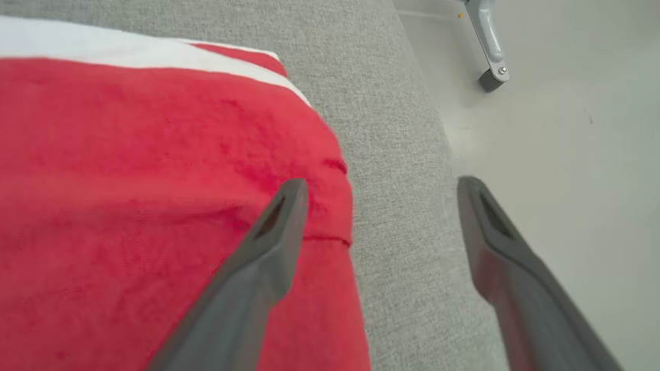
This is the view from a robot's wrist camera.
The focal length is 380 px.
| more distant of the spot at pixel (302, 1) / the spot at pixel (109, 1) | the spot at pixel (302, 1) |
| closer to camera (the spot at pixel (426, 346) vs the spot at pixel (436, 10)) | the spot at pixel (426, 346) |
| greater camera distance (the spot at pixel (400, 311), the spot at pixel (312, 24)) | the spot at pixel (312, 24) |
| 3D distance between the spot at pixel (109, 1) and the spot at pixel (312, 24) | 94 millimeters |
